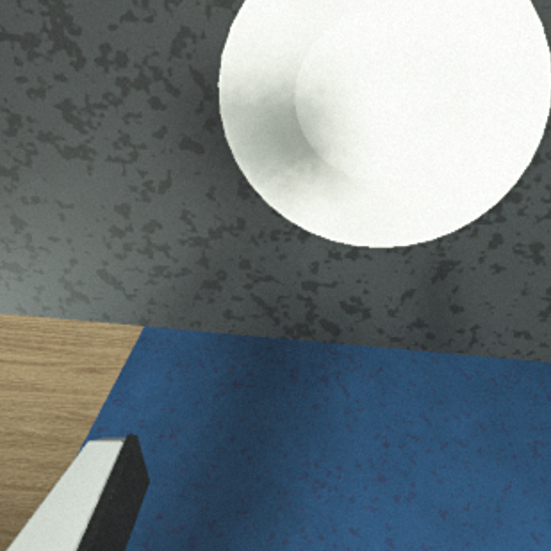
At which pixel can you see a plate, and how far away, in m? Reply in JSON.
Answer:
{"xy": [386, 84], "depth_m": 0.216}

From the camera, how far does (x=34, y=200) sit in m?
0.287

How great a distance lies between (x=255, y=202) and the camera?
268 mm

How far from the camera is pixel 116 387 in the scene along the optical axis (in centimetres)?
75.5

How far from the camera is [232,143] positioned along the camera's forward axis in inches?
9.17

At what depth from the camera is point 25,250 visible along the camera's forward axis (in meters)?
0.308

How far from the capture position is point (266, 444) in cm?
68.2

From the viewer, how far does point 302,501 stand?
0.625 meters

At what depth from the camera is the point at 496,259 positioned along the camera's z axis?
0.268 m
